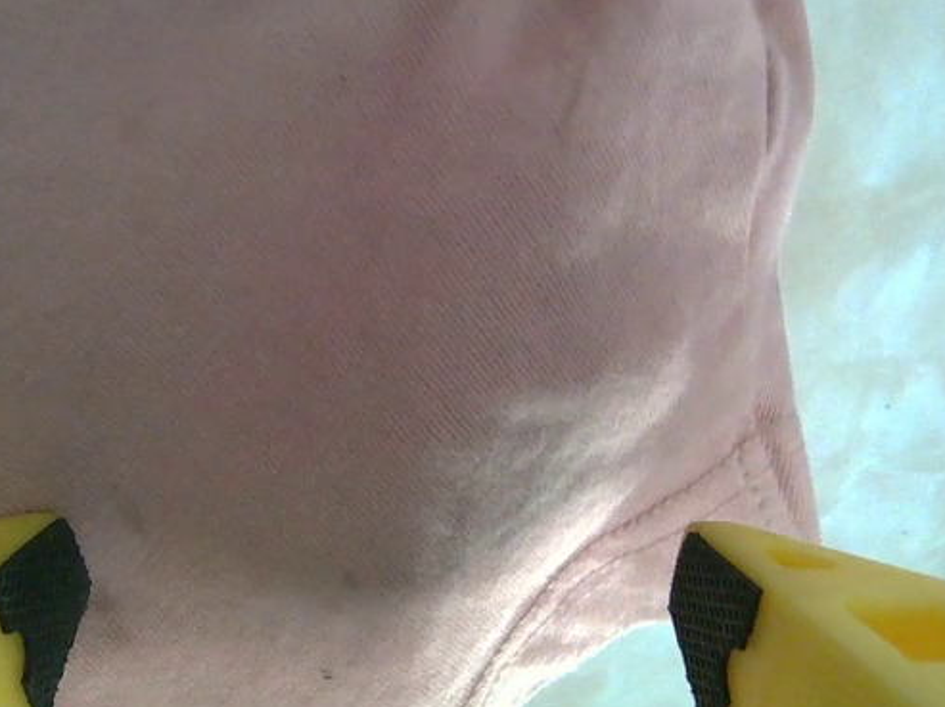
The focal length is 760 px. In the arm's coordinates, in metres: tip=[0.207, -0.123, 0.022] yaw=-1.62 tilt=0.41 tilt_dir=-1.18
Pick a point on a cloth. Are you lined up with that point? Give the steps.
Cloth: pixel (321, 250)
Spot straight below the gripper: (334, 497)
Gap right in the image ~ -0.001 m
Gap up in the image ~ 0.035 m
Image right, in the arm's axes = (cos(yaw), sin(yaw)) = (cos(-1.62), sin(-1.62)) = (-0.049, -0.999)
Image up, in the arm's axes = (-sin(yaw), cos(yaw)) = (0.999, -0.049)
Move = gap right * image right + gap up * image up = -0.001 * (-0.049, -0.999) + 0.035 * (0.999, -0.049) = (0.035, -0.001) m
New position = tip + move = (0.207, -0.123) + (0.035, -0.001) = (0.242, -0.124) m
Length of the move = sqrt(0.035**2 + (-0.001)**2) = 0.035 m
Lined up (within 0.02 m)? 0.035 >= 0.02, so no
